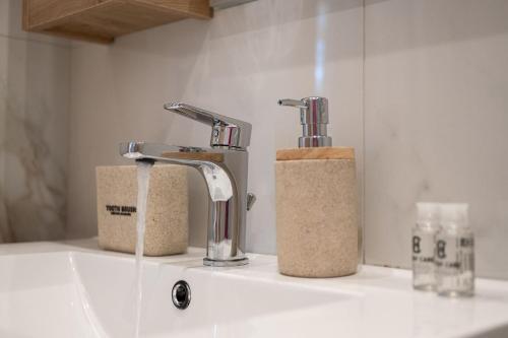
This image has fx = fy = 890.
So which is larger, the wooden band on dispenser at column 316, row 153 or else the soap dispenser at column 316, row 200?
That's the soap dispenser.
The faucet lever handle at column 217, row 124 from the wooden band on dispenser at column 316, row 153, distance?
Somewhere around 133 millimetres.
Width of the soap dispenser at column 316, row 200 please.
That'd be about 75 millimetres.
How wide is the chrome pump head of dispenser at column 311, row 121, for grasping purposes?
I'd say 26 millimetres.
Give your best guess for how wide the faucet lever handle is.
Around 34 millimetres across.
